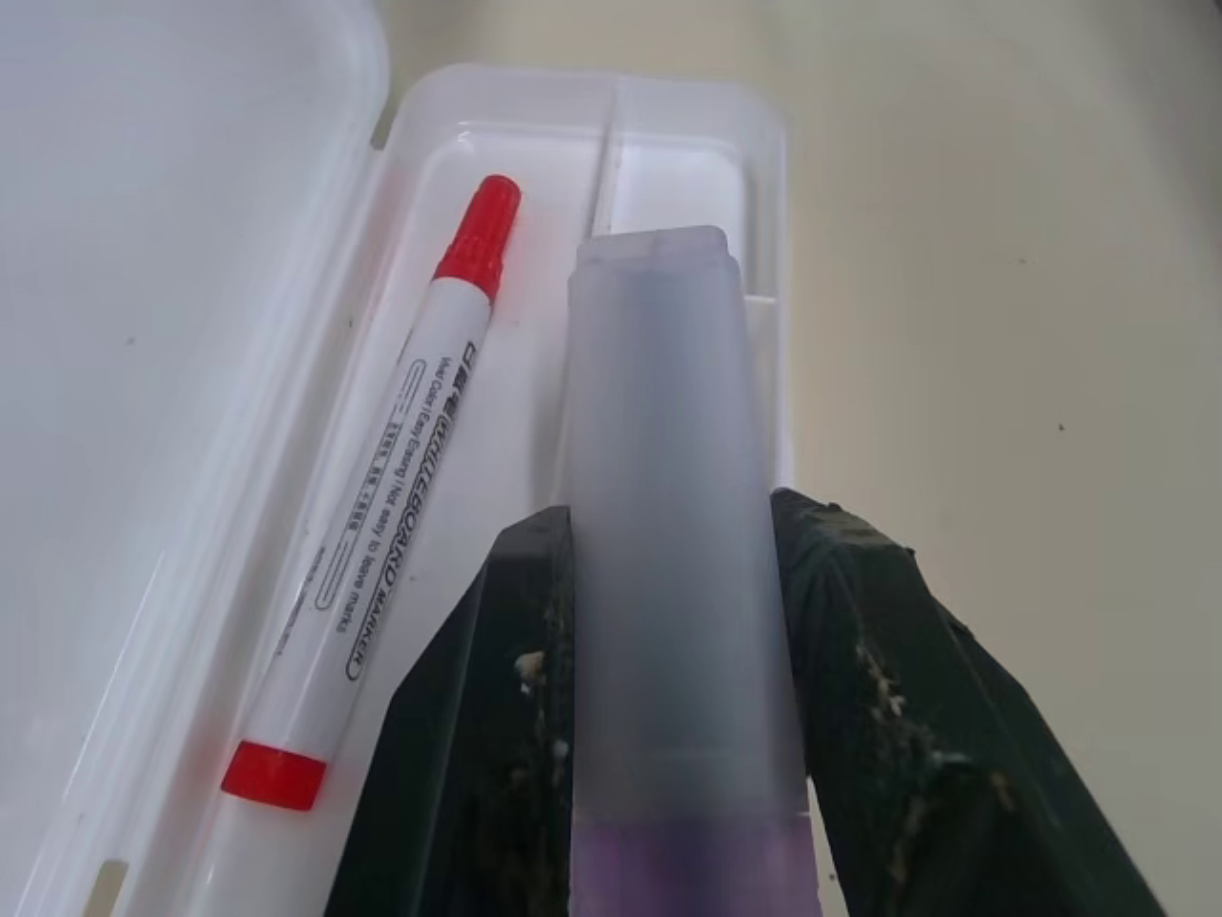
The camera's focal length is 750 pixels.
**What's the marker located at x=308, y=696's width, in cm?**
About 1.3 cm.

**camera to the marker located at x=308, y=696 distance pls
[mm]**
Roughly 114 mm from the viewpoint.

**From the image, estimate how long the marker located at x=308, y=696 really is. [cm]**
Maybe 12.8 cm.

